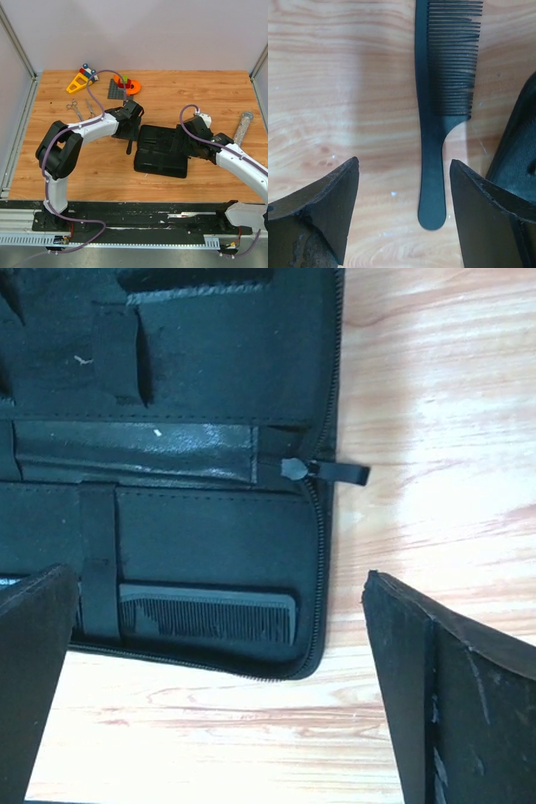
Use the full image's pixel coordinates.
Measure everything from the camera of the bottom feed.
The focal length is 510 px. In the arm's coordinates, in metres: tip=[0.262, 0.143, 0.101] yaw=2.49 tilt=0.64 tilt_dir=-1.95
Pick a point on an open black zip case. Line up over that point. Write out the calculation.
Open black zip case: at (209, 526)
Going straight down, the gripper lands at: (262, 512)
Error right in the image ≈ -0.025 m
Error up in the image ≈ -0.007 m
Image right, in the arm's axes = (cos(yaw), sin(yaw)) = (cos(2.49), sin(2.49)) = (-0.795, 0.606)
Image up, in the arm's axes = (-sin(yaw), cos(yaw)) = (-0.606, -0.795)
Move = error right × image right + error up × image up = -0.025 × (-0.795, 0.606) + (-0.007) × (-0.606, -0.795) = (0.024, -0.010) m
Goal = tip + move = (0.262, 0.143) + (0.024, -0.010) = (0.286, 0.133) m
Distance to move = √(0.024² + (-0.010)²) = 0.026 m
Already lined up (within 0.02 m)? 0.026 ≥ 0.02, so no
